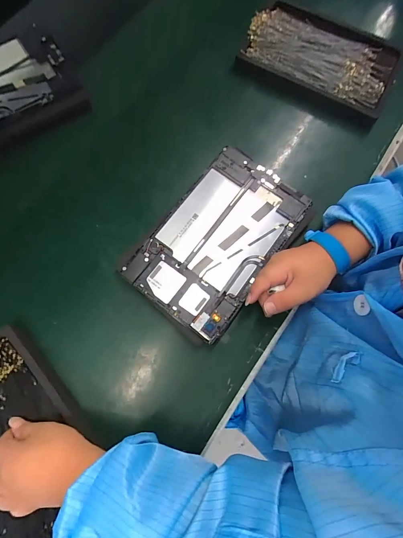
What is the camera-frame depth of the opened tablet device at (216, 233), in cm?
37.1
